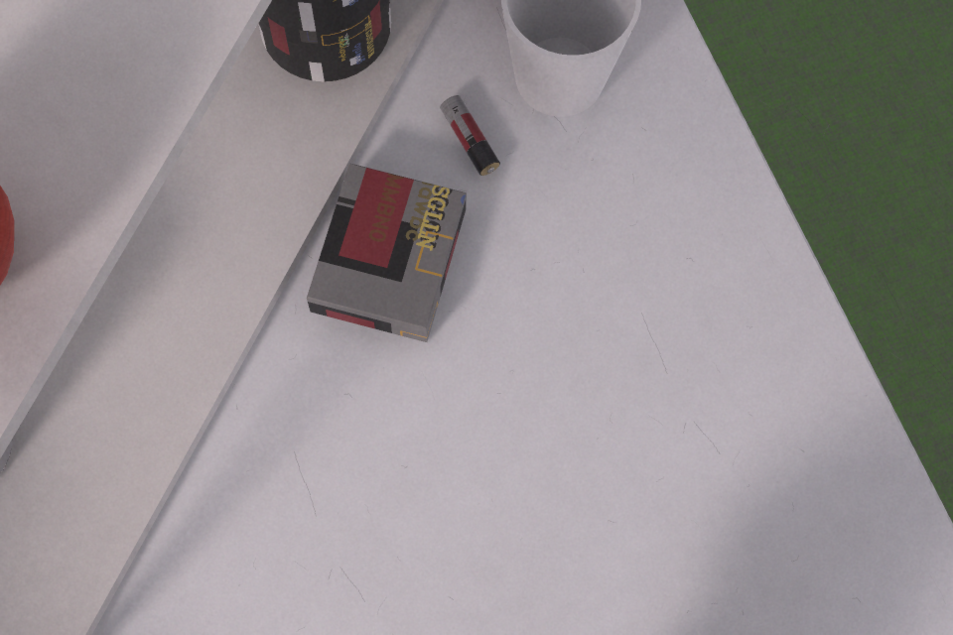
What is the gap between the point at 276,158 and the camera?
943 millimetres

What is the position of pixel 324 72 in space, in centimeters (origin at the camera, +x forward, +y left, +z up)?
(94.2, 9.0, 14.5)

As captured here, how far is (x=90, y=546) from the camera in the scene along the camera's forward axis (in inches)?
34.27

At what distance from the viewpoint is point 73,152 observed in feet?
2.149

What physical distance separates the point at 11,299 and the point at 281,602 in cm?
30.1

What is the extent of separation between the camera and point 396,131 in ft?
3.159

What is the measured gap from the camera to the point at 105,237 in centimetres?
64.4

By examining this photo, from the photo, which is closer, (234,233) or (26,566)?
(26,566)

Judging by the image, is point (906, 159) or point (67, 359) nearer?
point (67, 359)

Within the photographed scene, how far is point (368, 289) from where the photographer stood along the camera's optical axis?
90.3cm

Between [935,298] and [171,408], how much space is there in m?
1.099

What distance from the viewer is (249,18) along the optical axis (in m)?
0.675

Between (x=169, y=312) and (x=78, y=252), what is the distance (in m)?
0.273

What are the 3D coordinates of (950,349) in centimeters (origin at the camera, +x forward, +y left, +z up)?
(173.8, -51.8, -3.5)

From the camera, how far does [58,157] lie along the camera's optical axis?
0.654 metres

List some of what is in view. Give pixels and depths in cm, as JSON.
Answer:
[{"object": "box", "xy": [387, 252], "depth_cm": 91.0}]

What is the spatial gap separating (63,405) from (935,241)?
1.163m

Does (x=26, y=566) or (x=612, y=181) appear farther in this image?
(x=612, y=181)
